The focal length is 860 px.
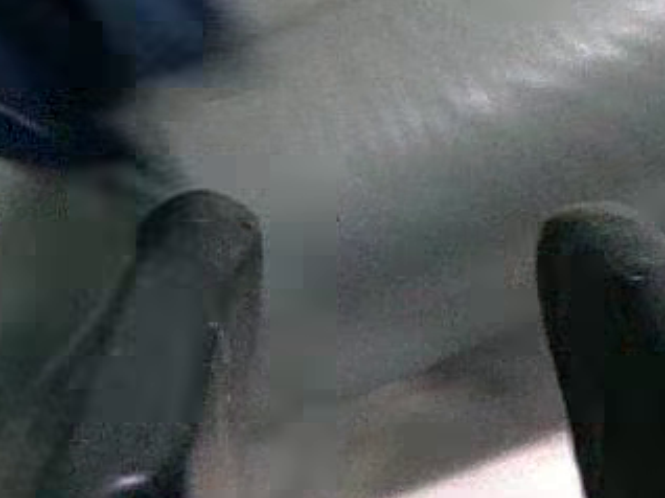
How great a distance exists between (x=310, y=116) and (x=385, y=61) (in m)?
0.07

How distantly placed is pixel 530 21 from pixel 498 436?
1.414 ft

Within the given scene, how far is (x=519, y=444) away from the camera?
2.682ft

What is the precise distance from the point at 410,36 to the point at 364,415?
0.45 metres

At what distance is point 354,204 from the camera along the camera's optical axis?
1.823ft

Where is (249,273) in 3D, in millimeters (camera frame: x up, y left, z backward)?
(-2, 9, -89)

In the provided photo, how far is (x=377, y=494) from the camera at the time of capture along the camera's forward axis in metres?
0.85

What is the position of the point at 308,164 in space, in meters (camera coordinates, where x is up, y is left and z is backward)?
(0.056, 0.016, -0.564)

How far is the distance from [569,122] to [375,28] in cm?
16.2

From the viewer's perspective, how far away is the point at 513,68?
0.54m

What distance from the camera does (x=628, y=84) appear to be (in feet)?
1.72

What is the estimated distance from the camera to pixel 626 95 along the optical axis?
52.6 cm

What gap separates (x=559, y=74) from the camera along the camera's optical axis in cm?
53.4

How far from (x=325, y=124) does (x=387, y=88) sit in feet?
0.16

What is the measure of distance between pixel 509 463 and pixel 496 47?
0.42 metres

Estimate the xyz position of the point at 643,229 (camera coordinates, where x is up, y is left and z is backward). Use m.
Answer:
(0.002, -0.032, -0.087)

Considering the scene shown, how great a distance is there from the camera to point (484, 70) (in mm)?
552

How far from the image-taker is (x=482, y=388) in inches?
33.77
